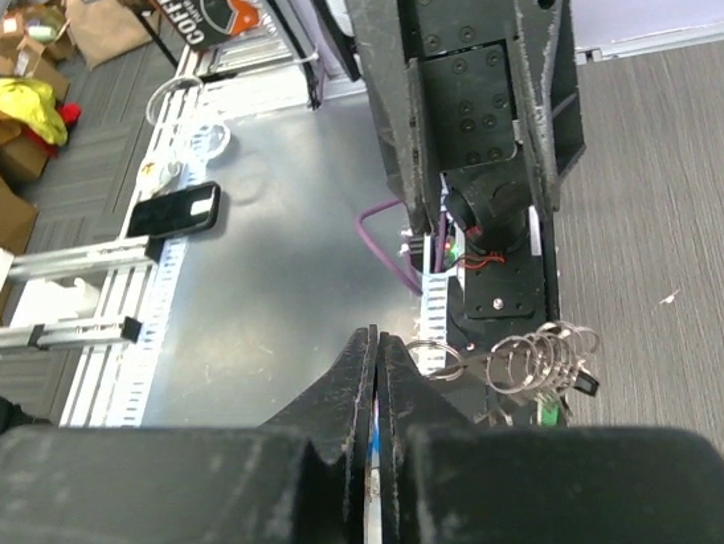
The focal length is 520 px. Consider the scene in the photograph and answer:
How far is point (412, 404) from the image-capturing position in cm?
8.9

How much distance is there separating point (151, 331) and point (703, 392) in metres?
0.615

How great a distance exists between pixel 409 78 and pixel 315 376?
16.49 inches

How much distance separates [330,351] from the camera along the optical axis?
1.872ft

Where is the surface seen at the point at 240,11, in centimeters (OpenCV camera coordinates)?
(-19.9, -42.7, 86.0)

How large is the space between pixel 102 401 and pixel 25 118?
6.675 feet

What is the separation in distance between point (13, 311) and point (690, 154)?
939 mm

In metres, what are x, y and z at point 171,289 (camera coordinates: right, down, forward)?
(-0.251, 0.023, 0.695)

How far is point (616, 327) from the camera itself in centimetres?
47.6

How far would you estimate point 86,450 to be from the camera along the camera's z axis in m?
0.034

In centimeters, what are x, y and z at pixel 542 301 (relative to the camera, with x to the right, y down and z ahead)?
(17.9, 2.9, 50.5)

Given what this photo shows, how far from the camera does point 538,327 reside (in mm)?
495

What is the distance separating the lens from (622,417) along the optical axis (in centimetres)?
44.2

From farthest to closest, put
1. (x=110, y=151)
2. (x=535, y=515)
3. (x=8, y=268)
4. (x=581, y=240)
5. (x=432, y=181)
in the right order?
1. (x=110, y=151)
2. (x=8, y=268)
3. (x=581, y=240)
4. (x=432, y=181)
5. (x=535, y=515)

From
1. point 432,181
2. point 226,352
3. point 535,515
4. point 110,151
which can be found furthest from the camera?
point 110,151

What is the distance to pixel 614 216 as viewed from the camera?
1.722ft

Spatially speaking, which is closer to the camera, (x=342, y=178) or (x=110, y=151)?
(x=342, y=178)

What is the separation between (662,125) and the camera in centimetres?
55.1

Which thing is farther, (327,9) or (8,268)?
(8,268)

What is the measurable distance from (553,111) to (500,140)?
0.028m

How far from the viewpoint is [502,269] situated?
20.83 inches

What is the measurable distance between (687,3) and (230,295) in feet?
2.185

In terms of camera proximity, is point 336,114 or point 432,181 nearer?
point 432,181
